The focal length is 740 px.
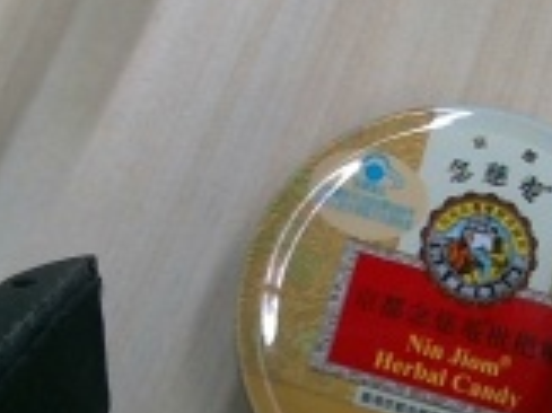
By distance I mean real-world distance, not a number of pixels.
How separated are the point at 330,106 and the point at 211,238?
3.5 centimetres

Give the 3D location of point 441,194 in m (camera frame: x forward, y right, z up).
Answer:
(0.117, 0.027, 0.002)

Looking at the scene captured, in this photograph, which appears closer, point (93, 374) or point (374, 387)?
point (93, 374)

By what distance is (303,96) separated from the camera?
0.15 meters

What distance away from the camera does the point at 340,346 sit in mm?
113

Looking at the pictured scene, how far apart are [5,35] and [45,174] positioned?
3.2cm

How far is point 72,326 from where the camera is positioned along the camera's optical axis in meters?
0.09

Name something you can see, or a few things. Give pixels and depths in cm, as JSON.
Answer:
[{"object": "candy tin", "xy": [458, 330], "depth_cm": 11.2}]

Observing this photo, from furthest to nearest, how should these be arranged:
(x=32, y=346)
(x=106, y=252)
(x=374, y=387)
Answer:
1. (x=106, y=252)
2. (x=374, y=387)
3. (x=32, y=346)

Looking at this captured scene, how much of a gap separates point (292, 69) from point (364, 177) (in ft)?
0.14

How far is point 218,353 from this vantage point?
138 mm

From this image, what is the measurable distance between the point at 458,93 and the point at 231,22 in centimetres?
4.9

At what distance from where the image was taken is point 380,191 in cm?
11.8

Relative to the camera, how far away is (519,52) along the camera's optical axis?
148mm

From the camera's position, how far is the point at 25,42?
158 mm

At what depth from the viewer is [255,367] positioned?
0.372ft

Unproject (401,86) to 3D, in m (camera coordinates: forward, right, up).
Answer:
(0.149, 0.026, 0.024)

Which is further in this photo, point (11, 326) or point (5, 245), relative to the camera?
point (5, 245)
